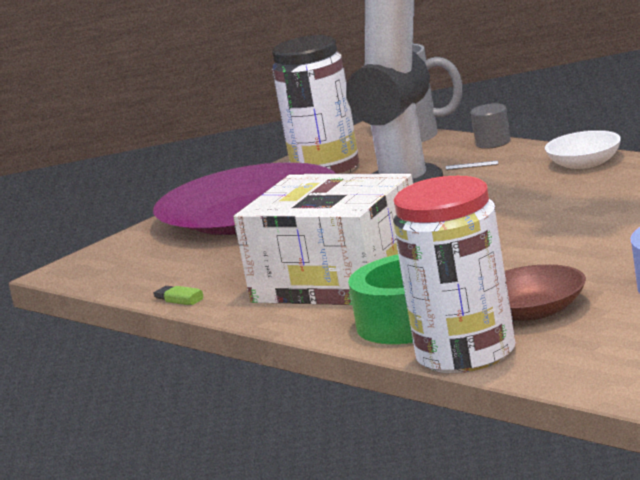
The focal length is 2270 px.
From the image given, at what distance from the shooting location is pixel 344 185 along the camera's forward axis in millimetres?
2209

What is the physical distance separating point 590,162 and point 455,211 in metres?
0.526

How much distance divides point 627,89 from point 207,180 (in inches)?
129.86

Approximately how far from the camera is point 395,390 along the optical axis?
200.4cm

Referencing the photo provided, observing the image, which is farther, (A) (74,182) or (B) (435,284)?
(A) (74,182)

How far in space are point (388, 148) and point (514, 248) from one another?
0.688 feet

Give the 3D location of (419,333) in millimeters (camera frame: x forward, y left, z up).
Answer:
(1960, -86, -81)

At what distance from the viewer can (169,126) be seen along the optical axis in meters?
5.942

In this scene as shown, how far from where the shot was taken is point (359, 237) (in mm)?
2123

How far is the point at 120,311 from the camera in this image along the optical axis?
7.432 feet

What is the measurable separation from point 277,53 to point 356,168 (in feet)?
0.534

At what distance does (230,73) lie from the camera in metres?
5.917

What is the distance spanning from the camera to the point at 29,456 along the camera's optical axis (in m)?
4.153

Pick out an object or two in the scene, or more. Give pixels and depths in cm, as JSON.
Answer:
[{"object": "jar", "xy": [453, 274], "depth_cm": 192.1}, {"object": "plate", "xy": [225, 195], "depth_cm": 252.4}]

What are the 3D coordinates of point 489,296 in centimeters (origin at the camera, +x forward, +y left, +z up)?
(193.7, -14.5, -4.8)

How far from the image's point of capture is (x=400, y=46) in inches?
91.51

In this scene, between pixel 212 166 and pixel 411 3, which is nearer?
pixel 411 3
